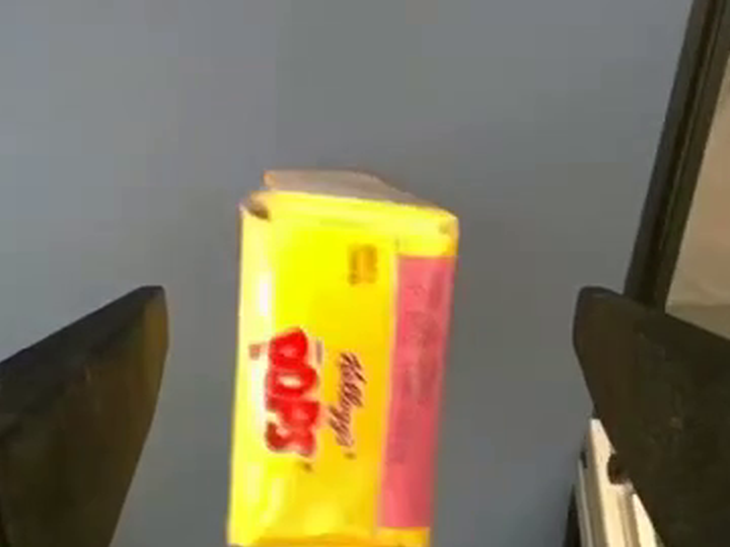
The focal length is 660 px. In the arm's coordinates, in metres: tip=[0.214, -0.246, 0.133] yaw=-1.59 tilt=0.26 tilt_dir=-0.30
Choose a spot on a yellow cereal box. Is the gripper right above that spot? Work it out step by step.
Yellow cereal box: at (345, 244)
Going straight down, the gripper lands at: (358, 288)
Gap right in the image ≈ -0.003 m
Gap up in the image ≈ 0.009 m
Image right, in the arm's axes = (cos(yaw), sin(yaw)) = (cos(-1.59), sin(-1.59)) = (-0.019, -1.000)
Image up, in the arm's axes = (-sin(yaw), cos(yaw)) = (1.000, -0.019)
Move = gap right × image right + gap up × image up = -0.003 × (-0.019, -1.000) + 0.009 × (1.000, -0.019) = (0.009, 0.003) m
Goal = tip + move = (0.214, -0.246) + (0.009, 0.003) = (0.223, -0.243) m
Distance to move = √(0.009² + 0.003²) = 0.009 m
Lined up (within 0.02 m)? 0.009 < 0.02, so yes
